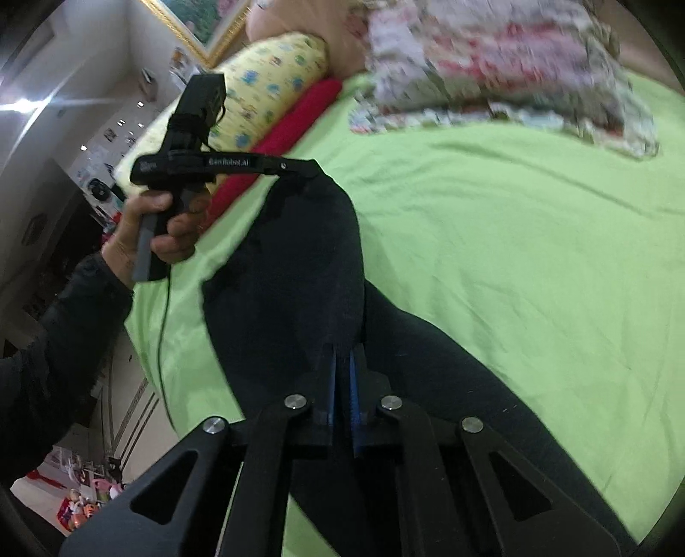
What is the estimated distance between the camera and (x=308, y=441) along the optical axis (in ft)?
0.217

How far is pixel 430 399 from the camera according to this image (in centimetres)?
12.8

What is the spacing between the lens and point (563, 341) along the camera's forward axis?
11.6 centimetres

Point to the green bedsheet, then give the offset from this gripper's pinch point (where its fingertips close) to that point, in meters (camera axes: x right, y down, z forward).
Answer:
(492, 257), offset (0.111, -0.054, 0.042)

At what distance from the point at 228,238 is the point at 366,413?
0.387m

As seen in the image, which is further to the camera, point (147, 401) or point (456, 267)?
point (147, 401)

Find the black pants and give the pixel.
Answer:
(300, 274)

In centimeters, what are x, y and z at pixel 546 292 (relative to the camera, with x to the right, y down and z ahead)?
(13.7, 0.7, 13.6)

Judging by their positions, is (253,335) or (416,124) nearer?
(253,335)

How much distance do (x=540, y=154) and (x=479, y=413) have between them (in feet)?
0.786

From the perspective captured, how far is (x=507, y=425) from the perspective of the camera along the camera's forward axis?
0.100 m

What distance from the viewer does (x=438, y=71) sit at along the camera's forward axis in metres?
0.236

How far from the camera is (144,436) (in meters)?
1.339

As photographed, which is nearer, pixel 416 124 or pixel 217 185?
pixel 416 124

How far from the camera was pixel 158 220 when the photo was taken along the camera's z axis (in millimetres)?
191

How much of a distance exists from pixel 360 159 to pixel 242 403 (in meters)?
0.314

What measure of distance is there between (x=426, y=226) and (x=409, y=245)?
23 millimetres

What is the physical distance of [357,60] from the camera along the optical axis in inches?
15.83

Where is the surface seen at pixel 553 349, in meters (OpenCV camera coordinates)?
(0.129, 0.041, 0.117)
